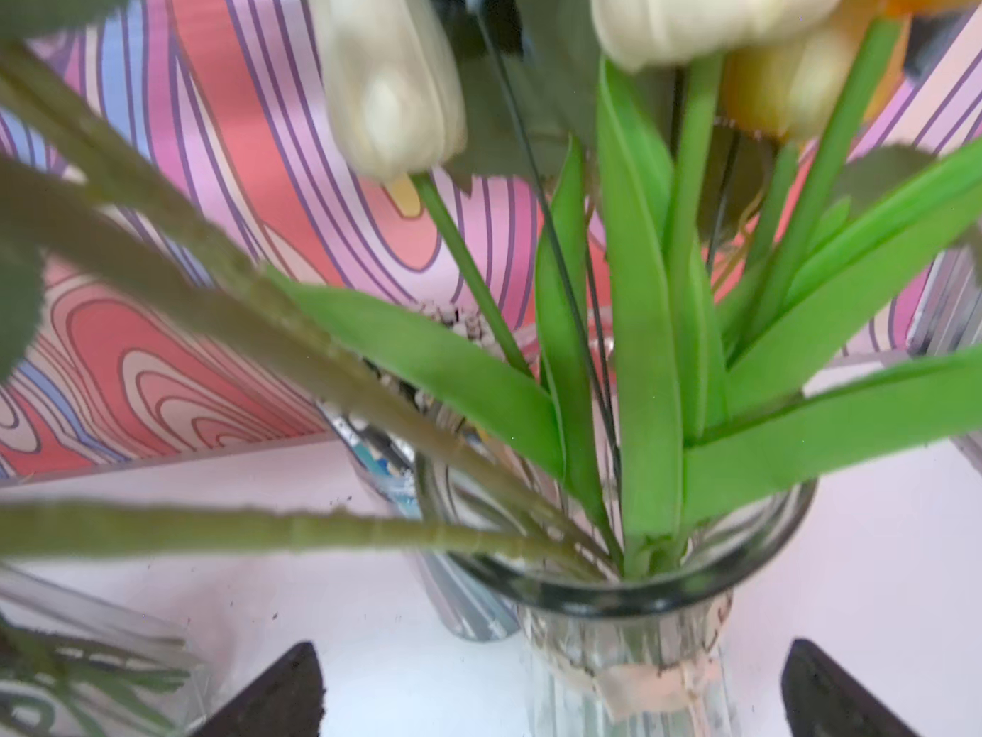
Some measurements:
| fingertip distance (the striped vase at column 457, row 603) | 204 mm |
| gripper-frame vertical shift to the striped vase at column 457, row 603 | down: 139 mm |
